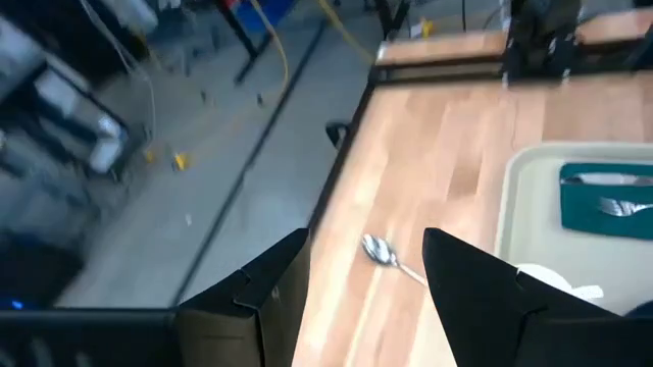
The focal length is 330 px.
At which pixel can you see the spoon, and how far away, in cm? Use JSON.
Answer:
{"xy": [380, 250], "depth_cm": 59.4}

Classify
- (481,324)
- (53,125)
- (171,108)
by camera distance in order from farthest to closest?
(171,108) → (53,125) → (481,324)

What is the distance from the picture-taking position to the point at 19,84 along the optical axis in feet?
7.851

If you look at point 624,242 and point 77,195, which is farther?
point 77,195

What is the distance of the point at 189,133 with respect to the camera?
2.876 metres

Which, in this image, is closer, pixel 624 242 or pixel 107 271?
pixel 624 242

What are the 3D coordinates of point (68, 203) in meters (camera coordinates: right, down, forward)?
(-2.310, 0.147, 2.895)

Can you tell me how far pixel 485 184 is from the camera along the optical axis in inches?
23.75

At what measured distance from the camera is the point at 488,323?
6.8 centimetres

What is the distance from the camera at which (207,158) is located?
2.549m

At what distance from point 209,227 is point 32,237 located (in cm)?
172.9

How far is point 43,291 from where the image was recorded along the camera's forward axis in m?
2.249

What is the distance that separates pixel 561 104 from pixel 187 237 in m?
2.100

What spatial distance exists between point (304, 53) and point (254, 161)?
3.874ft

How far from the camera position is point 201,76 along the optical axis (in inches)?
135.35

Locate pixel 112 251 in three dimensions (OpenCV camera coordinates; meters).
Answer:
(-1.570, 0.468, 2.370)

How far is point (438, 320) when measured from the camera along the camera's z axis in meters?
0.509

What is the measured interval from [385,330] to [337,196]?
0.296 meters
